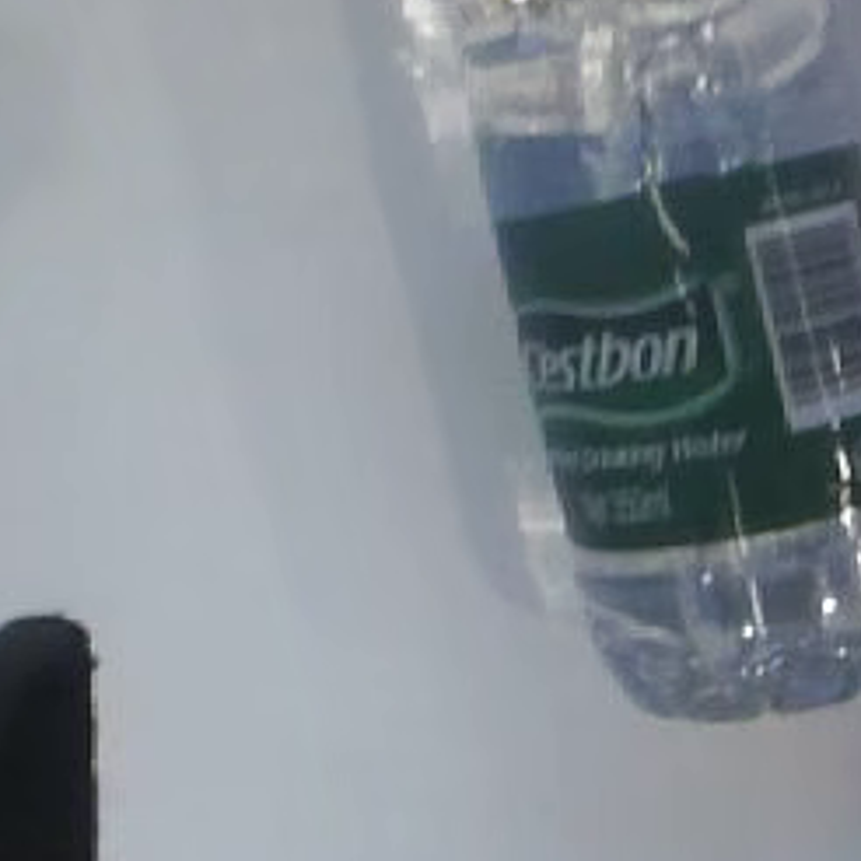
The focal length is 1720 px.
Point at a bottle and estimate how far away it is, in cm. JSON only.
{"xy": [666, 103], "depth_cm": 26.3}
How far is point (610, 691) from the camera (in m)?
0.318
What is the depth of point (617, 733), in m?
0.318
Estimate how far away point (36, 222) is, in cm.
31.2
